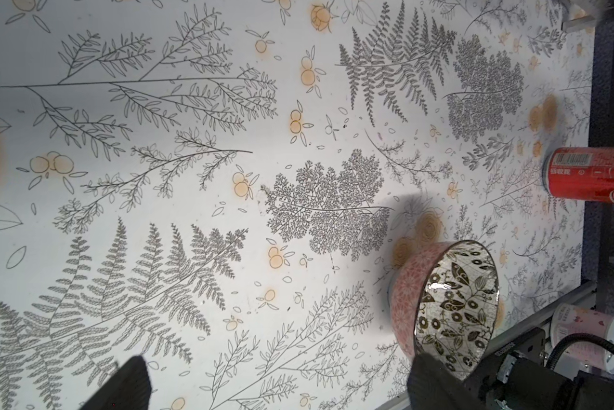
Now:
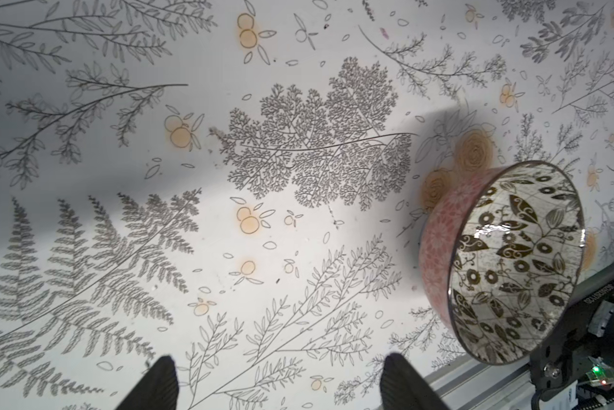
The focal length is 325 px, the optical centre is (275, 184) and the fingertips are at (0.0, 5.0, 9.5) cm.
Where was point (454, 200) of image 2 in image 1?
[420, 261]
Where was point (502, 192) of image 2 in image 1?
[447, 259]
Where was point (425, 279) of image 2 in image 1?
[395, 318]
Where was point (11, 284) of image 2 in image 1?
[101, 286]
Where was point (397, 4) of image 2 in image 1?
[389, 118]
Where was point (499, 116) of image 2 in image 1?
[446, 204]
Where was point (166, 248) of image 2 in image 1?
[216, 272]
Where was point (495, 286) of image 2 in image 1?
[438, 331]
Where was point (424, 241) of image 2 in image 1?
[395, 289]
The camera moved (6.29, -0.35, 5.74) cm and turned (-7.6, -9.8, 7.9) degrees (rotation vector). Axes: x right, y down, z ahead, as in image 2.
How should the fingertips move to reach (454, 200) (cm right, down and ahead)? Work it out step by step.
In image 1: (420, 261)
Lens distortion: small
Without the rotation = (420, 261) rotated by (7.6, 9.8, -7.9) degrees = (496, 196)
Parallax in x = 496 − 454 = 42 px
Pixels from centre = 496 − 275 = 221 px
Depth = (focal length × move right − pixels from centre × move ahead) / parallax = (325 × 6.29 − 221 × 5.74) / 42 = (2044.25 − 1268.54) / 42 = 775.71 / 42 = 18.5 cm
Right of the camera = (x − centre x) × depth / focal length = (454 − 275) × 18.5 / 325 = 10.2 cm
Down from the camera = (y − centre y) × depth / focal length = (200 − 184) × 18.5 / 325 = 0.9 cm
Offset = (right, down, depth) − fingertips = (10.2, 0.9, 18.5) − (0.0, 5.0, 9.5) = (10.2, -4.1, 9.0) cm
Would closing now pinch that exact spot? no
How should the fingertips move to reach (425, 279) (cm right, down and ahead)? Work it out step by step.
In image 1: (395, 318)
Lens distortion: small
Without the rotation = (395, 318) rotated by (7.6, 9.8, -7.9) degrees = (472, 257)
Parallax in x = 472 − 425 = 47 px
Pixels from centre = 472 − 275 = 197 px
Depth = (focal length × move right − pixels from centre × move ahead) / parallax = (325 × 6.29 − 197 × 5.74) / 47 = (2044.25 − 1130.78) / 47 = 913.47 / 47 = 19.4 cm
Right of the camera ≈ 8.9 cm
Down from the camera ≈ 5.2 cm
Offset = (right, down, depth) − fingertips = (8.9, 5.2, 19.4) − (0.0, 5.0, 9.5) = (8.9, 0.2, 9.9) cm
Would closing now pinch that exact spot? no
